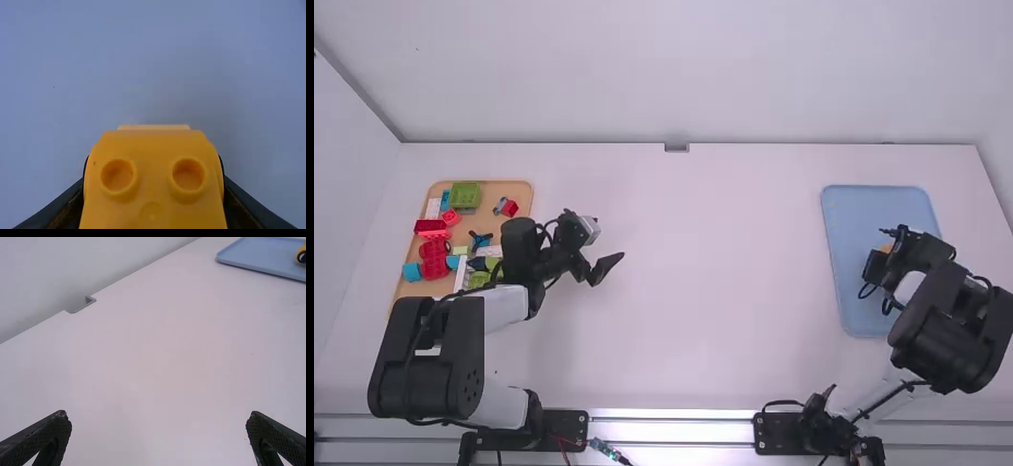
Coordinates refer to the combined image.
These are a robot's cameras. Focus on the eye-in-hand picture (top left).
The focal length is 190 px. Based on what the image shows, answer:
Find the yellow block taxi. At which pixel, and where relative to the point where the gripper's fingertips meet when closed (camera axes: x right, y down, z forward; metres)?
(151,210), offset (-0.001, -0.005, -0.035)

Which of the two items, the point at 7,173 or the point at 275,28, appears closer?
the point at 7,173

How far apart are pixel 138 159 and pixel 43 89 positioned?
0.336 feet

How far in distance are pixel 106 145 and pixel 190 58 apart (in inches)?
3.94

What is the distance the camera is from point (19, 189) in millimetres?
115

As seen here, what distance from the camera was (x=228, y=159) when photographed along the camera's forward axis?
0.124m

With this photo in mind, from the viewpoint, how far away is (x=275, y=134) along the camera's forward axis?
13.0 cm

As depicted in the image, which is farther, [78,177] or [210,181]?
[78,177]

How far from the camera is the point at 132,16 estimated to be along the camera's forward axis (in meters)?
0.149

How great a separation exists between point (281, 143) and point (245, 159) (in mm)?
29

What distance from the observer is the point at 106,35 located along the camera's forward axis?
14.4 centimetres

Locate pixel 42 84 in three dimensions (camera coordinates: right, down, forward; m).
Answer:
(-0.079, -0.023, 0.132)

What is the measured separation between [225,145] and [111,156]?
8.7cm

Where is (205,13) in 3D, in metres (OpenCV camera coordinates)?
(0.042, -0.085, 0.153)

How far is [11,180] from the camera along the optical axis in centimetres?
11.6

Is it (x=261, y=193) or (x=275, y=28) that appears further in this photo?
(x=275, y=28)

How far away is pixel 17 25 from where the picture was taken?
0.468 feet

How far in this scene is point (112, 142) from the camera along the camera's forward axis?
0.073m
